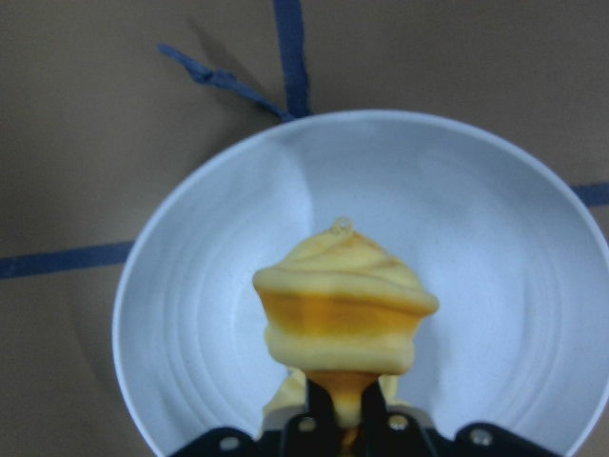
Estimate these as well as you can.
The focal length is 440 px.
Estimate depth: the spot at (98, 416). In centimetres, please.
22.5 centimeters

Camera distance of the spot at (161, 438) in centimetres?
19.4 centimeters

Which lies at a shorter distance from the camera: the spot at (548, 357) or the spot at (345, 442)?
The spot at (345, 442)

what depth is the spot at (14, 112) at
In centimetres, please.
17.9 centimeters

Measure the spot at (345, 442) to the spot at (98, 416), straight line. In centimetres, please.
15.6 centimeters

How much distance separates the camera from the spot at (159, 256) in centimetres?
17.0 centimeters

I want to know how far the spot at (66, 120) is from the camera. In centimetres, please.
17.9 centimeters

